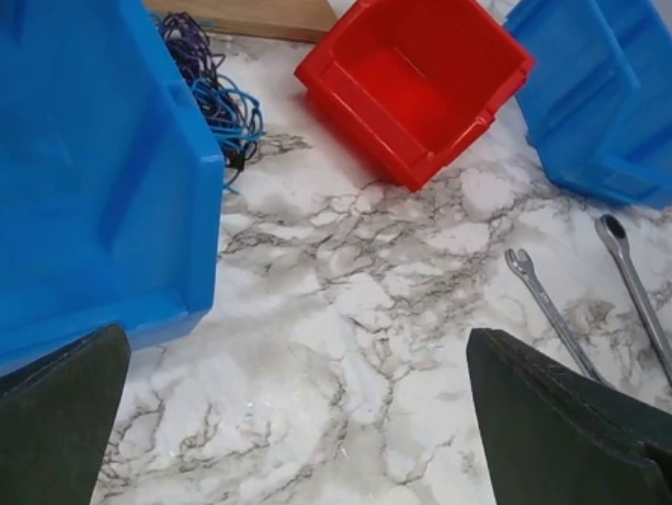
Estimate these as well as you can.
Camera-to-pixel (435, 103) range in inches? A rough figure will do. 21
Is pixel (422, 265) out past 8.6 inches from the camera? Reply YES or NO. YES
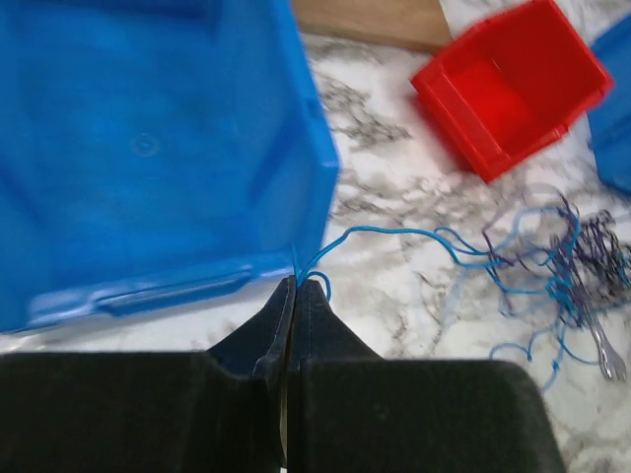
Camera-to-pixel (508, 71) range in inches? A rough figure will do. 17
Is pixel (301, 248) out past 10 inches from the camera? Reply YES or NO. NO
